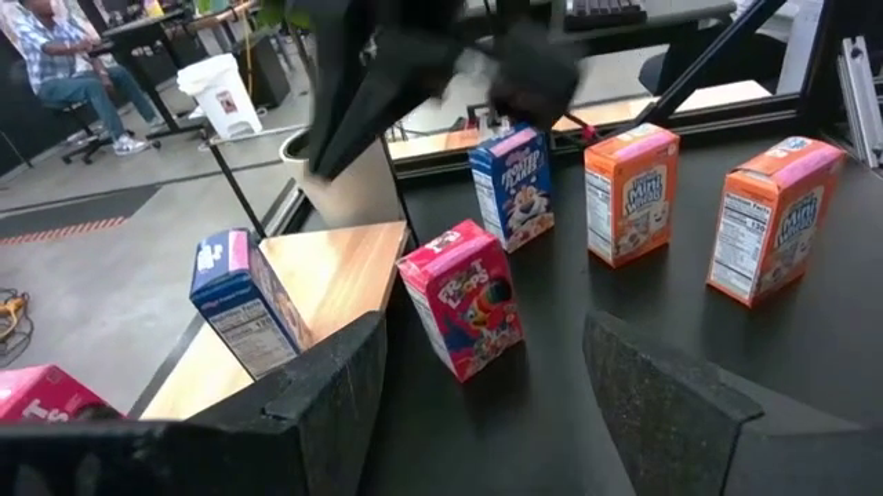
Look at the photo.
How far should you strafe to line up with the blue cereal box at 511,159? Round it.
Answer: right 2in
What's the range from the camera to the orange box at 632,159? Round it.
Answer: 15in
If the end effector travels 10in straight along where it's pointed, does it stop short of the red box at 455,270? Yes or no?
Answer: no
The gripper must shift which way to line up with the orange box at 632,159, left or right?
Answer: right
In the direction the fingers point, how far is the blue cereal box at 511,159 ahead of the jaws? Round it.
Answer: 14in
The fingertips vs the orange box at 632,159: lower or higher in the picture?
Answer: lower
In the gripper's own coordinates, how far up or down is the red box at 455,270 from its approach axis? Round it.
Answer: down 3in
